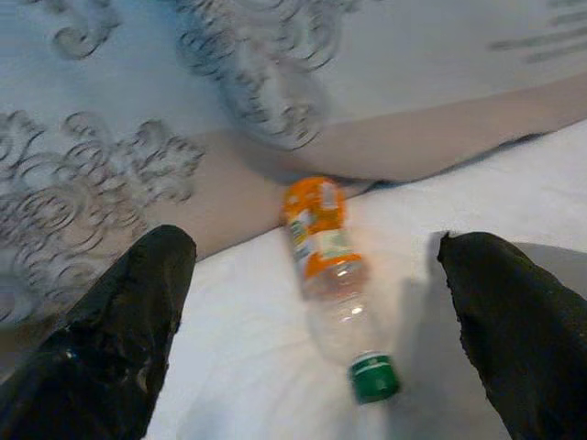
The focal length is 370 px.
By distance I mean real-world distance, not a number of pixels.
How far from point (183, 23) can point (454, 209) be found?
303 millimetres

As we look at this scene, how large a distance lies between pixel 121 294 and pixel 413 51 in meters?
0.36

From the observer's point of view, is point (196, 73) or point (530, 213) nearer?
point (196, 73)

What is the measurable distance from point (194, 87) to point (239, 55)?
1.63 inches

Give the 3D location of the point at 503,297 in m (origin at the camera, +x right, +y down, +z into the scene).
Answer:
(0.043, 0.017, 0.075)

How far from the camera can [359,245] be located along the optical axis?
34.3 centimetres

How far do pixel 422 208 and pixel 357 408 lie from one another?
21.5cm

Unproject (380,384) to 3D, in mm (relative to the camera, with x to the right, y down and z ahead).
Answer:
(55, 107, 236)

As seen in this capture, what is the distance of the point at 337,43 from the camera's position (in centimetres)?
31.3

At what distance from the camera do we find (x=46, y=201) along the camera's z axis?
24.8 cm

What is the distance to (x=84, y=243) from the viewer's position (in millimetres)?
265

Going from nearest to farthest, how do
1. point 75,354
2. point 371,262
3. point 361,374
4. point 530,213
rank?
point 75,354
point 361,374
point 371,262
point 530,213

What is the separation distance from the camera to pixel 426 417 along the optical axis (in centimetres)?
23.8

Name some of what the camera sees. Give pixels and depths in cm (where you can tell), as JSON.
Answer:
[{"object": "clear plastic bottle", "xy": [332, 280]}, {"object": "green cap", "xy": [373, 378], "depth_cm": 23.8}]

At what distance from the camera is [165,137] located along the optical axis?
291 millimetres

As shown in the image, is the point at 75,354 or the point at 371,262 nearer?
the point at 75,354

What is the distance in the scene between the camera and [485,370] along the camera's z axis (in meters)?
0.08

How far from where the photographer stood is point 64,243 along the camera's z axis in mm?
257
